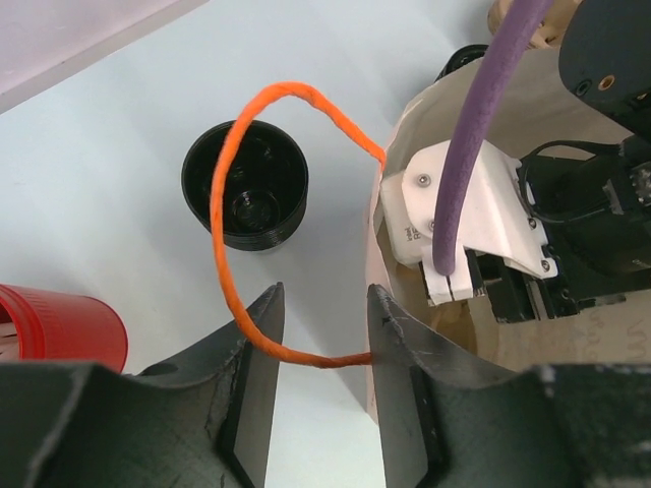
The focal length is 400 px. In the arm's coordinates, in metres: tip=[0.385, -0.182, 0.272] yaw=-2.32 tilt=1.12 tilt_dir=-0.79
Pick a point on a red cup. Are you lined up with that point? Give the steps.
Red cup: at (59, 325)
Spot straight below the gripper: (309, 326)
Offset right in the picture: about -0.181 m
Offset up in the picture: about -0.004 m
Picture right, in the arm's axes = (cos(yaw), sin(yaw)) = (cos(-2.32), sin(-2.32)) = (-0.681, -0.732)
Picture up, in the arm's axes = (-sin(yaw), cos(yaw)) = (0.732, -0.681)
Move = offset right * picture right + offset up * picture up = -0.181 * (-0.681, -0.732) + (-0.004) * (0.732, -0.681) = (0.120, 0.135) m
Target = tip + move = (0.385, -0.182) + (0.120, 0.135) = (0.505, -0.047) m
Distance to move = sqrt(0.120^2 + 0.135^2) = 0.181 m
Lined up (within 0.02 m)? 0.181 >= 0.02, so no
